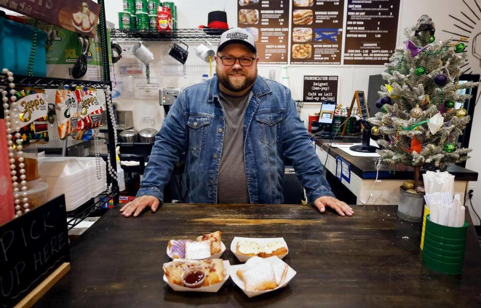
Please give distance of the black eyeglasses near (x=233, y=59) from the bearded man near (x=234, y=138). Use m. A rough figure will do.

0.3

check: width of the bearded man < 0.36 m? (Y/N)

N

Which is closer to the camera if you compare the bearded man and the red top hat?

bearded man

